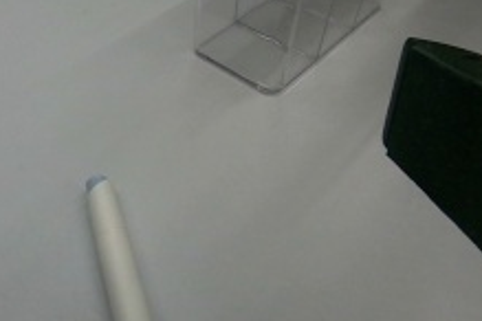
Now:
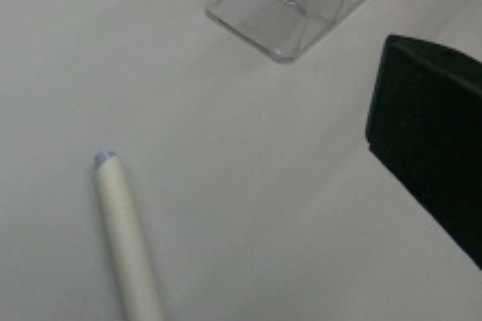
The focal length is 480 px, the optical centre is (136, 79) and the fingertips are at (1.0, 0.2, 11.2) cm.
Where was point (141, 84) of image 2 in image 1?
[132, 117]
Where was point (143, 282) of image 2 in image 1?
[133, 301]
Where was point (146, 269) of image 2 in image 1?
[137, 288]
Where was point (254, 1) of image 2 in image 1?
[240, 40]
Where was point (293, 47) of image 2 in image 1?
[278, 80]
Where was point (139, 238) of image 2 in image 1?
[130, 258]
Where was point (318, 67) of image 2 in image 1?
[303, 98]
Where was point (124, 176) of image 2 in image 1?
[115, 199]
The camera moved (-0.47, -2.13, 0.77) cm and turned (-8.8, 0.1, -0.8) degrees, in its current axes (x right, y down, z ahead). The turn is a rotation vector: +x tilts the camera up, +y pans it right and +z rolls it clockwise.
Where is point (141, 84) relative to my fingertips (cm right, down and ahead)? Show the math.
Match in image 1: (132, 117)
Lens distortion: small
Corrected for the turn = (132, 117) rotated by (8.8, -0.1, 0.8) degrees = (131, 43)
Shift in y = 43 − 84 = -41 px
Pixels from centre = 43 − 79 = -36 px
Depth = (focal length × move down − pixels from centre × move ahead) ÷ shift = (480 × (-2.13) − (-36) × 0.77) ÷ (-41) = (-1022.4 − (-27.72)) ÷ (-41) = -994.68 ÷ (-41) = 24.3 cm
Right of the camera = (x − centre x) × depth ÷ focal length = (141 − 136) × 24.3 ÷ 480 = 0.3 cm
Down from the camera = (y − centre y) × depth ÷ focal length = (84 − 79) × 24.3 ÷ 480 = 0.3 cm
Offset = (right, down, depth) − fingertips = (0.3, 0.3, 24.3) − (1.0, 0.2, 11.2) = (-0.7, 0.1, 13.1) cm
Would closing now pinch that exact spot? no
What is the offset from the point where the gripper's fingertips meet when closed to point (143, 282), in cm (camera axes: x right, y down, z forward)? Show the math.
Match in image 1: (133, 301)
Lens distortion: small
Corrected for the turn = (133, 301) rotated by (8.8, -0.1, 0.8) degrees = (130, 217)
Shift in y = 217 − 282 = -65 px
Pixels from centre = 217 − 79 = 138 px
Depth = (focal length × move down − pixels from centre × move ahead) ÷ shift = (480 × (-2.13) − 138 × 0.77) ÷ (-65) = (-1022.4 − 106.26) ÷ (-65) = -1128.66 ÷ (-65) = 17.4 cm
Right of the camera = (x − centre x) × depth ÷ focal length = (143 − 136) × 17.4 ÷ 480 = 0.3 cm
Down from the camera = (y − centre y) × depth ÷ focal length = (282 − 79) × 17.4 ÷ 480 = 7.4 cm
Offset = (right, down, depth) − fingertips = (0.3, 7.4, 17.4) − (1.0, 0.2, 11.2) = (-0.7, 7.2, 6.2) cm
Would closing now pinch that exact spot? no
